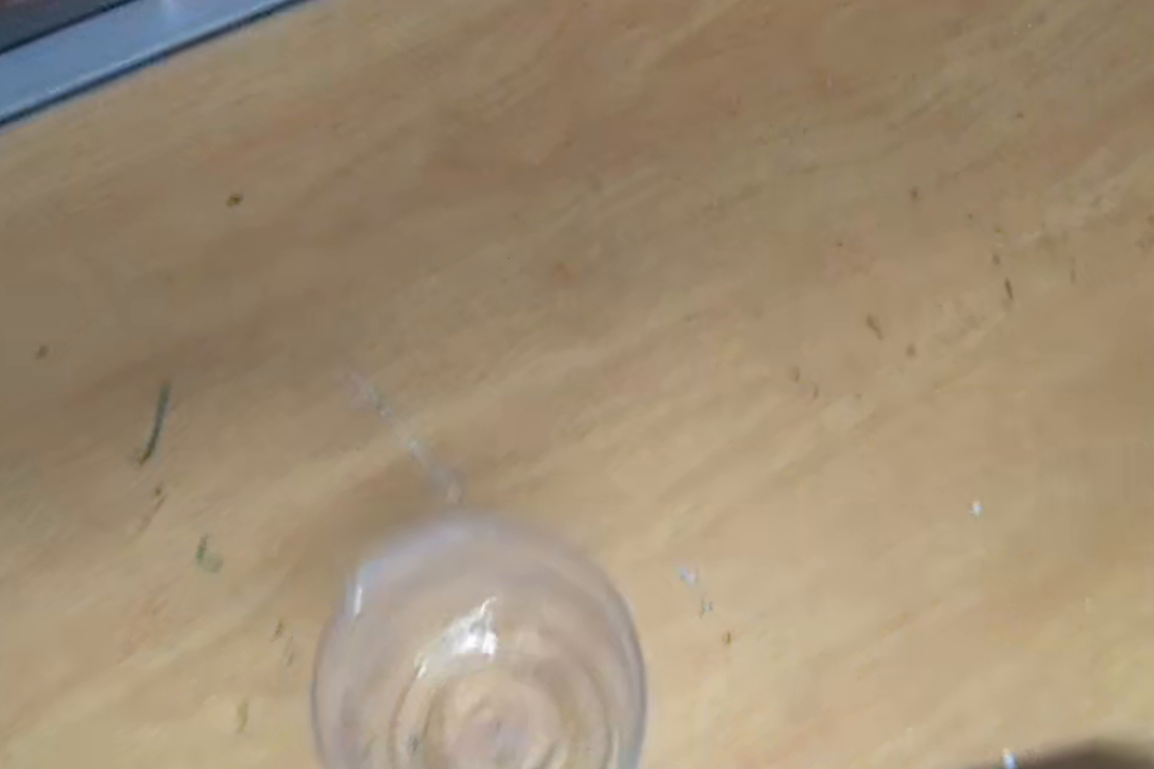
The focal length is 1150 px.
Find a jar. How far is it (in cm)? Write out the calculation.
Location: (478, 699)
Edges: (324, 634), (638, 766)
Size in the image = sqrt((638 - 324)^2 + (766 - 634)^2) = 341 px
True size ≈ 9.6 cm
Distance = focal length * true size / size in the image = 1150 * 9.6 / 341 = 32.4 cm
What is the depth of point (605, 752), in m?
0.323
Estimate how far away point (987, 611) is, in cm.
34.3
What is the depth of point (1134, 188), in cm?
38.4
